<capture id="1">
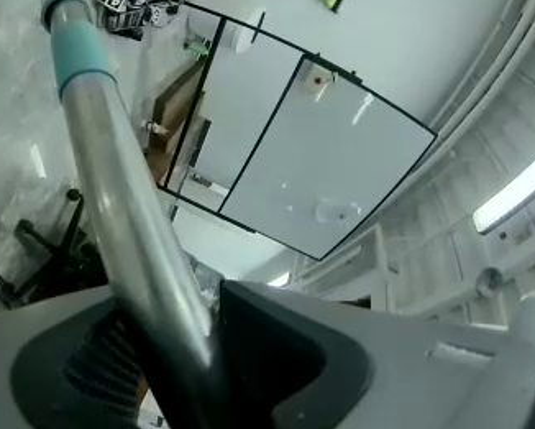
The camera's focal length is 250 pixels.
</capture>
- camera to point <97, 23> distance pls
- 0.60 m
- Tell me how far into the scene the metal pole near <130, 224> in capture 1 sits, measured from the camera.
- 0.09 m
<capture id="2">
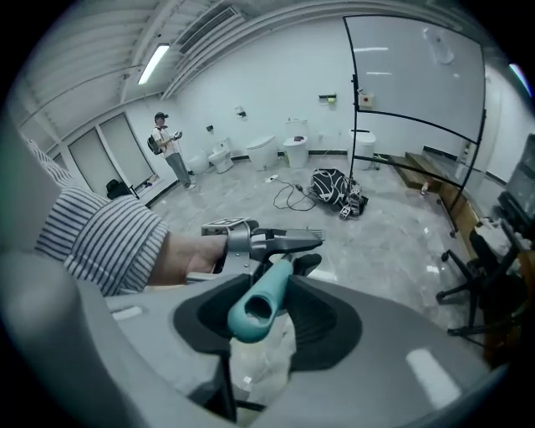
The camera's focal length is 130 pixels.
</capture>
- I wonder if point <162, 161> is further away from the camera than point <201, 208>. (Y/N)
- Y
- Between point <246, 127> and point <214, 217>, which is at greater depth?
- point <246, 127>
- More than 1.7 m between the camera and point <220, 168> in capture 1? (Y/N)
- Y
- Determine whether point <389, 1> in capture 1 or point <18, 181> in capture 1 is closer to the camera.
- point <18, 181> in capture 1
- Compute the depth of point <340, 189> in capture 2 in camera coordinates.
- 1.13 m
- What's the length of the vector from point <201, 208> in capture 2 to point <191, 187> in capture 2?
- 1.24 m
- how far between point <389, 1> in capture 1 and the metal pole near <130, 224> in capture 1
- 2.71 m
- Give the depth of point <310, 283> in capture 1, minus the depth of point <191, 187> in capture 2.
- 1.23 m
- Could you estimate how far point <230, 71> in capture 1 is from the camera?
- 2.35 m
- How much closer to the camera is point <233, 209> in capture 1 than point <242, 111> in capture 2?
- 0.52 m
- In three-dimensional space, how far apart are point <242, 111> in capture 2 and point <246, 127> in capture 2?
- 0.37 m
